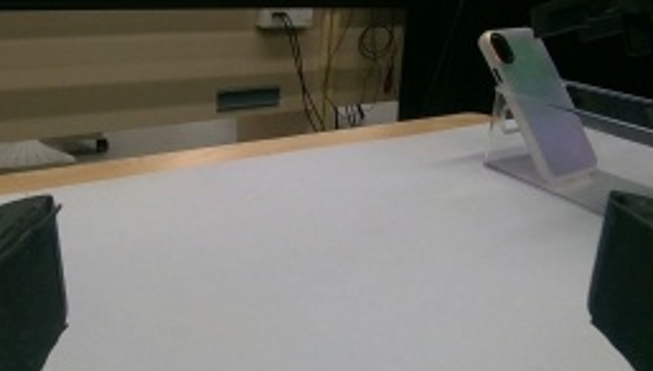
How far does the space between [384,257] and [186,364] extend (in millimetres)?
150

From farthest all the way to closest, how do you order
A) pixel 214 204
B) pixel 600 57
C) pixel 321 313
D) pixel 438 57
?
pixel 438 57 → pixel 600 57 → pixel 214 204 → pixel 321 313

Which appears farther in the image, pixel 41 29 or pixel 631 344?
pixel 41 29

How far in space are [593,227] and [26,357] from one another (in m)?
0.417

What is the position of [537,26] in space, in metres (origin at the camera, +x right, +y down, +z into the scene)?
(0.158, -0.120, 0.434)

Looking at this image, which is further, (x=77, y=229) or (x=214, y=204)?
(x=214, y=204)

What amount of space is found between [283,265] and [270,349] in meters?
0.078

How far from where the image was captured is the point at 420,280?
330mm

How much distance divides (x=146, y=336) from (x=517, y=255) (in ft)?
0.785

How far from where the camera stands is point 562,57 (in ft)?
4.334

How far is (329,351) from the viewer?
262mm

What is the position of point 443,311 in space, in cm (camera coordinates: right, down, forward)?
(6.1, 6.7, 30.3)

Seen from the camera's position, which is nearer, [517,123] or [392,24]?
[517,123]

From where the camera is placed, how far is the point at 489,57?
0.503 meters

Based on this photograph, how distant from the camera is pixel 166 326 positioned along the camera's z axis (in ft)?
0.871

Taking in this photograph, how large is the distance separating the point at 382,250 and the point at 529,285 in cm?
8.8

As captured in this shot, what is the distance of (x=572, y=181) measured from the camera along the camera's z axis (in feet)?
1.546

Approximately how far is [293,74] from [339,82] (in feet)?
0.565

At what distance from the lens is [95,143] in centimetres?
217.2

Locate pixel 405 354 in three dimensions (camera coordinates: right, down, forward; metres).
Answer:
(0.036, 0.080, 0.266)

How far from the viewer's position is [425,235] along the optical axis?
38.5cm

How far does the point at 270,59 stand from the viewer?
1643 millimetres

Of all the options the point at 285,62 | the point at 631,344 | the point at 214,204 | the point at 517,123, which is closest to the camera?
the point at 631,344
